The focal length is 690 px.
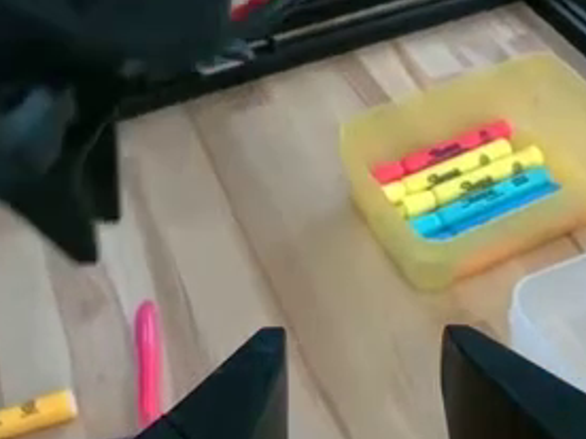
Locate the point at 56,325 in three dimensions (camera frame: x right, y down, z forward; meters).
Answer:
(-0.160, 0.072, 0.471)

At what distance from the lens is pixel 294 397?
1.397 feet

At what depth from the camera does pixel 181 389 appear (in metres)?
0.434

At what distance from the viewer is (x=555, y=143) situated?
54.2cm

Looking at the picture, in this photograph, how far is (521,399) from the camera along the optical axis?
0.081 metres

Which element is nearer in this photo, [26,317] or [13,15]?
[13,15]

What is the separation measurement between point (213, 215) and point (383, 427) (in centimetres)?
20.8

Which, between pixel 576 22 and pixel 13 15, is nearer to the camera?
pixel 13 15

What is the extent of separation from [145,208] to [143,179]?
3.2cm

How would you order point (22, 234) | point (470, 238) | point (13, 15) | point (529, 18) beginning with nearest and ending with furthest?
point (13, 15) → point (470, 238) → point (22, 234) → point (529, 18)

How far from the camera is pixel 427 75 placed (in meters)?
0.620

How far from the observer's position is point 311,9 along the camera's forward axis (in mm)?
663

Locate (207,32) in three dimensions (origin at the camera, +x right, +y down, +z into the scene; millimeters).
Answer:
(-32, -69, 261)

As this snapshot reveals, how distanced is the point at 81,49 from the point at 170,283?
0.833ft

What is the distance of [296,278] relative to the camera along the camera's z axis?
48.4 centimetres

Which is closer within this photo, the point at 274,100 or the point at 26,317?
the point at 26,317

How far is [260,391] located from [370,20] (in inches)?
24.03

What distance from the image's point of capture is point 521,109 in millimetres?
556

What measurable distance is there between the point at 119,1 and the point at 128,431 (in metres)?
0.267

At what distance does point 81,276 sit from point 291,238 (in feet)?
0.500

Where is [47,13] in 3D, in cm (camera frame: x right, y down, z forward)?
(-8.6, -7.2, 24.8)

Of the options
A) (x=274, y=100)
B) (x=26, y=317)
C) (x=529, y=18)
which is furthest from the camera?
(x=529, y=18)

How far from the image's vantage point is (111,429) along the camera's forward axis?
41.9cm
